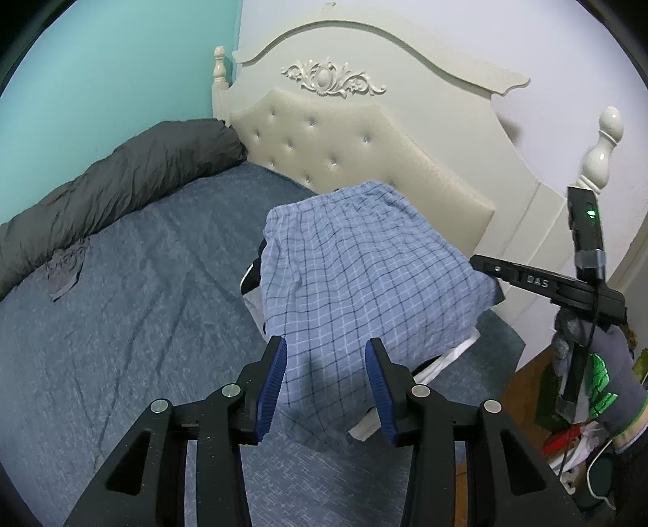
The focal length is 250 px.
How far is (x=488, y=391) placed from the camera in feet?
1.16

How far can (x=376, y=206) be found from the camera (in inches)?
10.99

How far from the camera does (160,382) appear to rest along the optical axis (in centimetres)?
35.3

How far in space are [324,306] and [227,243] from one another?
0.51m

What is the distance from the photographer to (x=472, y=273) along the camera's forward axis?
0.686ft

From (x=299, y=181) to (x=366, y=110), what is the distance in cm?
34.8

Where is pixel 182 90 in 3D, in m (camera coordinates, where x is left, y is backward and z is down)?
(0.633, -0.760, -0.828)

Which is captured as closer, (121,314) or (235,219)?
(121,314)

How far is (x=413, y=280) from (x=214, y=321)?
40.9cm

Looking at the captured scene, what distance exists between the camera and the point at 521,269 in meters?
0.16

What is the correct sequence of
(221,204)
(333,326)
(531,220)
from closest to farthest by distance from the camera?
(333,326), (531,220), (221,204)

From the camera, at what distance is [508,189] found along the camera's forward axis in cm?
36.6

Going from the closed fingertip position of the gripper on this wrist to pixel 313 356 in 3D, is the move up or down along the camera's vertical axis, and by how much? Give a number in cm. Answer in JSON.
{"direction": "down", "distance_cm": 2.4}

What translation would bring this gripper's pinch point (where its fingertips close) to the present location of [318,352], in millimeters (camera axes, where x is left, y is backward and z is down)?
(2, -38, 21)

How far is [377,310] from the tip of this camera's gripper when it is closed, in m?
0.07

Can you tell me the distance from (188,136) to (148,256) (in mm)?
466

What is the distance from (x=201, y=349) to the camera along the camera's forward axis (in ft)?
1.37

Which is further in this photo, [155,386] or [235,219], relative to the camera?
[235,219]

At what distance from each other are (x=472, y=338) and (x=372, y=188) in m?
0.27

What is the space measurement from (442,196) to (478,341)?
12.43 inches

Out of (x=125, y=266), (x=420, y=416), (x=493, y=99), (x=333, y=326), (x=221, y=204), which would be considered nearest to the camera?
(x=420, y=416)

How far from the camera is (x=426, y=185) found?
489mm

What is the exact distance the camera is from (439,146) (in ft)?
1.41

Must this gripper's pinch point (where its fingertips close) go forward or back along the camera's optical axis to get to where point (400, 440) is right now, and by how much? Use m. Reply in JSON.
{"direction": "back", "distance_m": 0.069}

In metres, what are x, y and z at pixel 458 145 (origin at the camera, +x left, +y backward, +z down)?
(-0.278, -0.398, -0.259)

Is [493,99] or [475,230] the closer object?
[493,99]

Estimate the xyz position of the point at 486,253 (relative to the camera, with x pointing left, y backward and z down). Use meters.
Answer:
(-0.372, -0.471, -0.045)
